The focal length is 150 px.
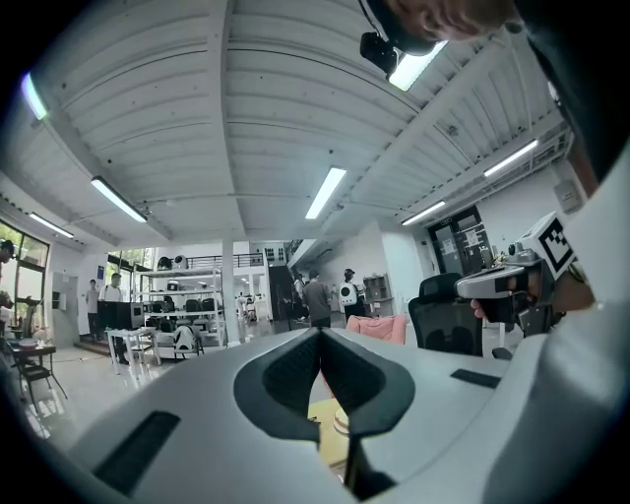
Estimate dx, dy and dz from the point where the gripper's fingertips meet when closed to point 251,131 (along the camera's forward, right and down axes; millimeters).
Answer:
(1158, -712, -1381)

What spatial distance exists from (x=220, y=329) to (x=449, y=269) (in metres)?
6.46

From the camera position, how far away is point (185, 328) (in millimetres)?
1813

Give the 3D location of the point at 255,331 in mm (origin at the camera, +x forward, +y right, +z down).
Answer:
(3448, -1582, 2002)

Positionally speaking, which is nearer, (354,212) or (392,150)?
(392,150)

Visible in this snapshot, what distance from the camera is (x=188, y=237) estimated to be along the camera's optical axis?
2951 mm

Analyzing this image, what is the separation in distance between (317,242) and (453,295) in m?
3.65

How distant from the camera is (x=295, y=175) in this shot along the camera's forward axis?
207.6cm

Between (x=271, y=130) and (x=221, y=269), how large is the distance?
9.548 feet

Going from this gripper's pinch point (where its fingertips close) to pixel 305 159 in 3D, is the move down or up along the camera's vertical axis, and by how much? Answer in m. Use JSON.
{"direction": "up", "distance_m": 1.322}

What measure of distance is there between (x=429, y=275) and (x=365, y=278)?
2082 millimetres

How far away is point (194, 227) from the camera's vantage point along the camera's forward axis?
2.90m

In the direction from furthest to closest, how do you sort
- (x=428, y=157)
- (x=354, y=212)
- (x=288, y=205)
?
(x=354, y=212) → (x=288, y=205) → (x=428, y=157)

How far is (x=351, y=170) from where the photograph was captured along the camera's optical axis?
2094 mm

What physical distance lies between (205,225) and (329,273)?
4179 mm

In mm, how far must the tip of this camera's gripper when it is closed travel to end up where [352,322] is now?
1608

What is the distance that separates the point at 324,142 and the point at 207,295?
3445 millimetres

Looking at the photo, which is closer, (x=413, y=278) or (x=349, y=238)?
(x=413, y=278)

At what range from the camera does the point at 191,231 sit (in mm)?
2992

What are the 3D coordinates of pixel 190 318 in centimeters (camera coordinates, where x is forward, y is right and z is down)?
(233.5, -254.1, 130.2)

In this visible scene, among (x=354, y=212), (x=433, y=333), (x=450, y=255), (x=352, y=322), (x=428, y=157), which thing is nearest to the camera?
(x=433, y=333)

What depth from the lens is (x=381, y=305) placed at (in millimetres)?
3407

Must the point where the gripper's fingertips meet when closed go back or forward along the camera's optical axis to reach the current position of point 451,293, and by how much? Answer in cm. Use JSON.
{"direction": "forward", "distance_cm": 66.9}

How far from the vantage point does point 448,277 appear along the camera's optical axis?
2.664ft

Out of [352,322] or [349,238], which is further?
[349,238]

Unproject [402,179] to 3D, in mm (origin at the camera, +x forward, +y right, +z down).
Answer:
(2373, 1578, -1378)

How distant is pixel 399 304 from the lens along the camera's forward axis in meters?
3.21
